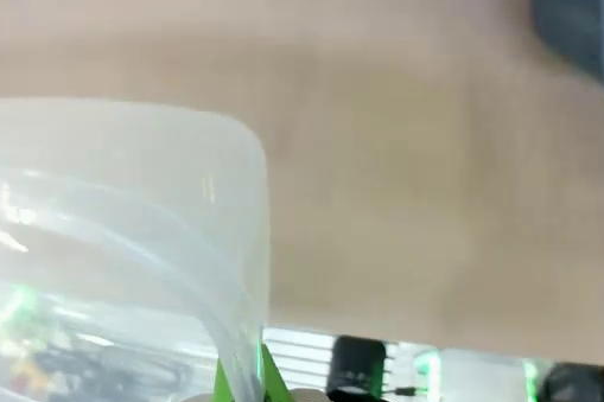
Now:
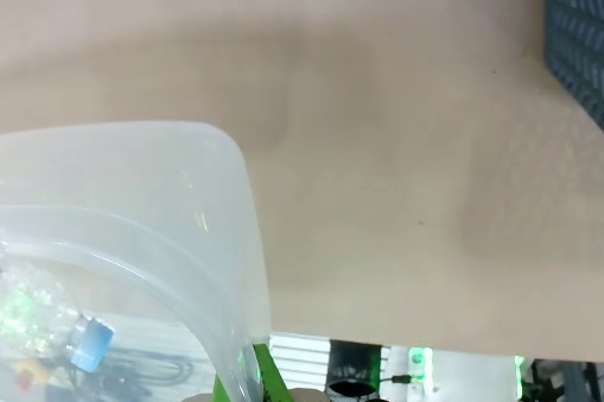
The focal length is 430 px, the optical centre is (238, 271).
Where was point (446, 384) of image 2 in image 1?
[453, 394]
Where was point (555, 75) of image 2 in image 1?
[546, 33]
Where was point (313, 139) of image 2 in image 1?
[302, 103]
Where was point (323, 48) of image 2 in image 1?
[308, 9]
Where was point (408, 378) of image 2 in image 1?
[413, 391]
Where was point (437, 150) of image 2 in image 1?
[429, 113]
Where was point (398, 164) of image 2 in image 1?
[389, 129]
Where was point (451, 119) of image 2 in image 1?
[442, 79]
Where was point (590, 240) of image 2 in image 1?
[599, 218]
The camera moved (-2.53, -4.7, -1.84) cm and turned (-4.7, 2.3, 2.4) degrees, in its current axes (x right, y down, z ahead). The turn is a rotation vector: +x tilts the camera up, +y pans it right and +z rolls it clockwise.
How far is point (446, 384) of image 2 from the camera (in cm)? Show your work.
In image 1: (453, 394)
Lens distortion: too large to triangulate
Depth by eye ≈ 50.3 cm
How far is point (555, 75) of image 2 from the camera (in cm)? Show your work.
In image 1: (546, 33)
Lens distortion: too large to triangulate
Depth by eye ≈ 20.5 cm
